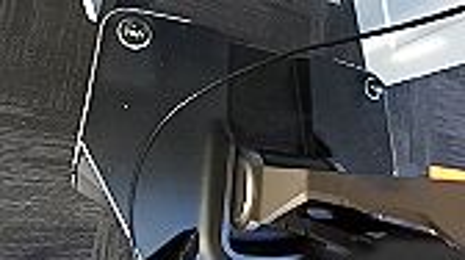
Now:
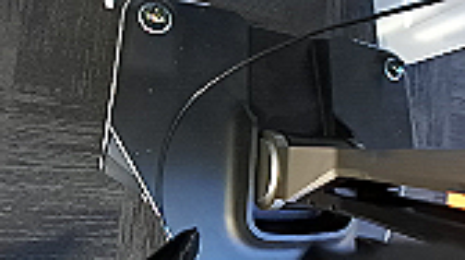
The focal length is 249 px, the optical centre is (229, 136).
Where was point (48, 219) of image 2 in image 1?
[16, 238]
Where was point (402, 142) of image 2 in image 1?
[383, 160]
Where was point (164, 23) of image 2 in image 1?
[143, 39]
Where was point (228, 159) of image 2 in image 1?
[204, 177]
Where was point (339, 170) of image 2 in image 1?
[311, 192]
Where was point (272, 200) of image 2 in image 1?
[247, 221]
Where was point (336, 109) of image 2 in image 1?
[316, 127]
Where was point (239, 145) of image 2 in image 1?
[216, 163]
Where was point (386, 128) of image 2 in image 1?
[365, 147]
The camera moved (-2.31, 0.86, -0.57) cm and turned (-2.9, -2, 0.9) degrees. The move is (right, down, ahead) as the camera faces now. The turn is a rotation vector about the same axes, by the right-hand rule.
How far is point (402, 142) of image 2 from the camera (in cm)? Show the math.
Same point in image 1: (383, 160)
Lens distortion: small
Corrected for the turn = (383, 160) rotated by (2.9, 2, -0.9) degrees = (395, 145)
Disparity in x = 395 - 402 = -7 px, too small to triangulate
Depth: about 56.2 cm
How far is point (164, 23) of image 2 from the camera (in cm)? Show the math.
Same point in image 1: (143, 39)
Lens distortion: small
Corrected for the turn = (143, 39) rotated by (2.9, 2, -0.9) degrees = (149, 27)
Disparity in x = 149 - 164 = -15 px
Pixels from centre = 149 - 229 = -80 px
Depth = (focal length * move right - pixels from centre * move ahead) / disparity = (249 * (-2.31) - (-80) * (-0.57)) / (-15) = (-575.19 - 45.6) / (-15) = -620.79 / (-15) = 41.4 cm
